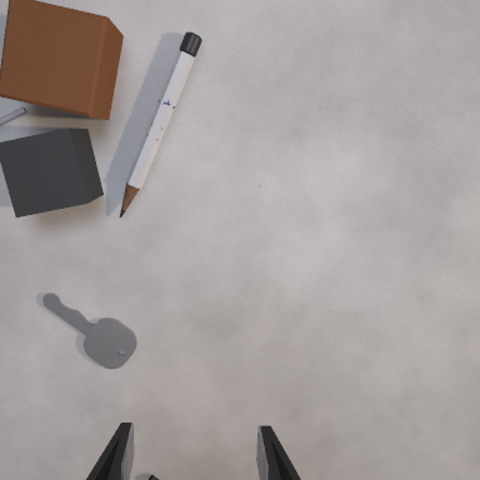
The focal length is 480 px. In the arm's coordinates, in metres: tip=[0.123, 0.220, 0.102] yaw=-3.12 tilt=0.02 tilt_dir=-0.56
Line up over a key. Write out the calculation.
Key: at (98, 334)
Spot straight below the gripper: (201, 299)
Error right in the picture ~ -0.055 m
Error up in the picture ~ -0.020 m
Picture right, in the arm's axes = (cos(yaw), sin(yaw)) = (cos(-3.12), sin(-3.12)) = (-1.000, -0.022)
Picture up, in the arm's axes = (-sin(yaw), cos(yaw)) = (0.022, -1.000)
Move = error right * picture right + error up * picture up = -0.055 * (-1.000, -0.022) + (-0.020) * (0.022, -1.000) = (0.055, 0.021) m
New position = tip + move = (0.123, 0.220) + (0.055, 0.021) = (0.178, 0.241) m
Distance to move = sqrt(0.055**2 + 0.021**2) = 0.059 m
Lined up before the move (within 0.02 m)? 0.059 >= 0.02, so no
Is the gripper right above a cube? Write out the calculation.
Cube: at (50, 170)
Spot straight below the gripper: (201, 299)
Error right in the picture ~ -0.068 m
Error up in the picture ~ 0.068 m
Picture right, in the arm's axes = (cos(yaw), sin(yaw)) = (cos(-3.12), sin(-3.12)) = (-1.000, -0.022)
Picture up, in the arm's axes = (-sin(yaw), cos(yaw)) = (0.022, -1.000)
Move = error right * picture right + error up * picture up = -0.068 * (-1.000, -0.022) + 0.068 * (0.022, -1.000) = (0.069, -0.067) m
New position = tip + move = (0.123, 0.220) + (0.069, -0.067) = (0.192, 0.153) m
Distance to move = sqrt(0.069**2 + (-0.067)**2) = 0.096 m
Lined up (within 0.02 m)? 0.096 >= 0.02, so no
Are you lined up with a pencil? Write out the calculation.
Pencil: at (160, 116)
Spot straight below the gripper: (201, 299)
Error right in the picture ~ -0.022 m
Error up in the picture ~ 0.093 m
Picture right, in the arm's axes = (cos(yaw), sin(yaw)) = (cos(-3.12), sin(-3.12)) = (-1.000, -0.022)
Picture up, in the arm's axes = (-sin(yaw), cos(yaw)) = (0.022, -1.000)
Move = error right * picture right + error up * picture up = -0.022 * (-1.000, -0.022) + 0.093 * (0.022, -1.000) = (0.024, -0.093) m
New position = tip + move = (0.123, 0.220) + (0.024, -0.093) = (0.147, 0.127) m
Distance to move = sqrt(0.024**2 + (-0.093)**2) = 0.096 m
Lined up (within 0.02 m)? 0.096 >= 0.02, so no
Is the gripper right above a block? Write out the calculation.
Block: at (59, 58)
Spot straight below the gripper: (201, 299)
Error right in the picture ~ -0.060 m
Error up in the picture ~ 0.114 m
Picture right, in the arm's axes = (cos(yaw), sin(yaw)) = (cos(-3.12), sin(-3.12)) = (-1.000, -0.022)
Picture up, in the arm's axes = (-sin(yaw), cos(yaw)) = (0.022, -1.000)
Move = error right * picture right + error up * picture up = -0.060 * (-1.000, -0.022) + 0.114 * (0.022, -1.000) = (0.063, -0.113) m
New position = tip + move = (0.123, 0.220) + (0.063, -0.113) = (0.186, 0.107) m
Distance to move = sqrt(0.063**2 + (-0.113)**2) = 0.129 m
Lined up (within 0.02 m)? 0.129 >= 0.02, so no
